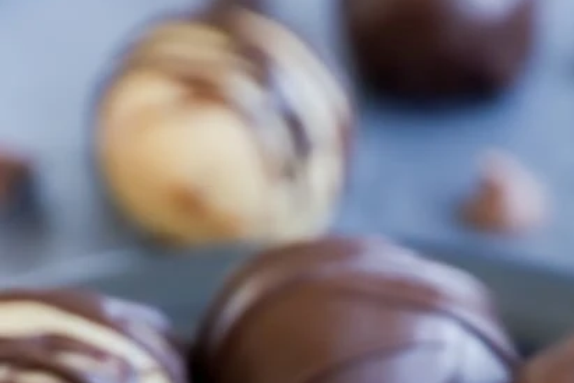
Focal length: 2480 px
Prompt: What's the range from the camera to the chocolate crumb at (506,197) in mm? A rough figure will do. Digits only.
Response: 335

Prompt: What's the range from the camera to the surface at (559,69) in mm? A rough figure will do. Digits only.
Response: 375

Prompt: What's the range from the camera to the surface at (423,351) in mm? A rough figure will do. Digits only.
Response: 244

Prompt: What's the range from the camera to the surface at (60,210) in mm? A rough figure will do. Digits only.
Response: 342

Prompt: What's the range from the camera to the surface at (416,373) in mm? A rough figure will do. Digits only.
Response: 243

